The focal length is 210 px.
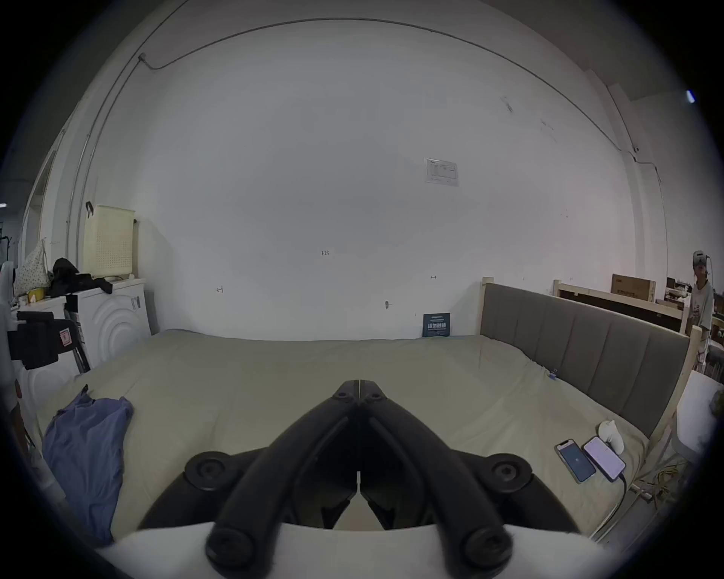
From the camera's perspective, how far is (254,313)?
1110 millimetres

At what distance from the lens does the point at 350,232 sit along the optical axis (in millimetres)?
1102

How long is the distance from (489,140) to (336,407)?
1726 mm

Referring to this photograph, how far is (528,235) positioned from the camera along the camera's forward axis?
1.190 m

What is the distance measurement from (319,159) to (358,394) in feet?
4.072

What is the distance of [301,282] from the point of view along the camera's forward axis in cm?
111.2

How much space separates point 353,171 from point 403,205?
1.100ft

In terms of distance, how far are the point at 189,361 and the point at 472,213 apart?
1670 mm

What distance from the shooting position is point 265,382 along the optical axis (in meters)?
0.650

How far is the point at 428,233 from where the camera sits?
44.73 inches

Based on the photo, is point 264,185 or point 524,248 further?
point 524,248

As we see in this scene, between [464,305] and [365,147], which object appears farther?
[464,305]

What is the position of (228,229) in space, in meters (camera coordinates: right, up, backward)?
(-0.764, 0.346, -1.042)

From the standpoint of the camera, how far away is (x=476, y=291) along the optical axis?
1201 millimetres

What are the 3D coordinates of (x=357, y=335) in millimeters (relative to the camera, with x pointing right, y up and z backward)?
(-25, -253, -1170)

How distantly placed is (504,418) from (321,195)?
4.036 feet

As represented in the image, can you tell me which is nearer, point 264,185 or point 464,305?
point 264,185

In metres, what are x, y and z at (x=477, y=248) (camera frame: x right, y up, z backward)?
(0.704, 0.250, -1.169)

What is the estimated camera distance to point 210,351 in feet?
2.718

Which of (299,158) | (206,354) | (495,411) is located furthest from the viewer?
(299,158)

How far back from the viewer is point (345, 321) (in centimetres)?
115.7

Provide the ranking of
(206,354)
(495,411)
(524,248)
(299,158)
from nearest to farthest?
(495,411)
(206,354)
(299,158)
(524,248)

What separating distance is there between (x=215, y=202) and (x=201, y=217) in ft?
0.430
